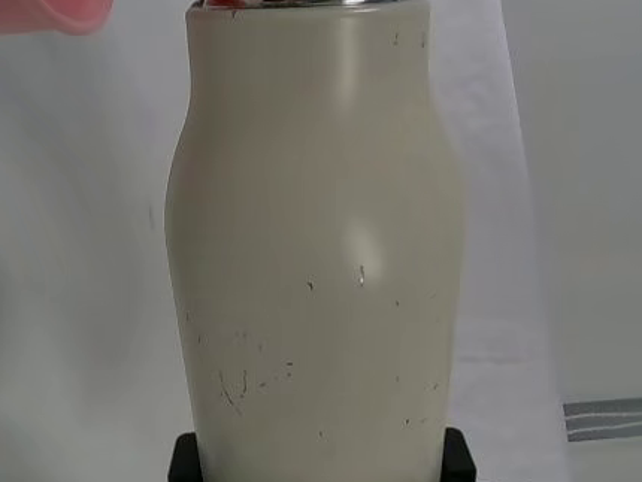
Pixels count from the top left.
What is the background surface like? Pale, whitish and mostly plain
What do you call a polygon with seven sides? A heptagon
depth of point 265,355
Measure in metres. Around 0.119 meters
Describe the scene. A scuffed, off-white bottle-like container with a metallic rim fills the middle of the view, with dark gripper tips on either side near the bottom. Part of a pink object shows in the top left corner. Behind them is a pale surface with white material on it and a grey striped patch at the right.
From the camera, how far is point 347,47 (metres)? Around 0.101 meters
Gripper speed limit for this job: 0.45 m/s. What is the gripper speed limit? The gripper speed limit is 0.45 m/s.
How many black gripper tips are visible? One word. Two
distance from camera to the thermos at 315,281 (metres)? Around 0.110 meters
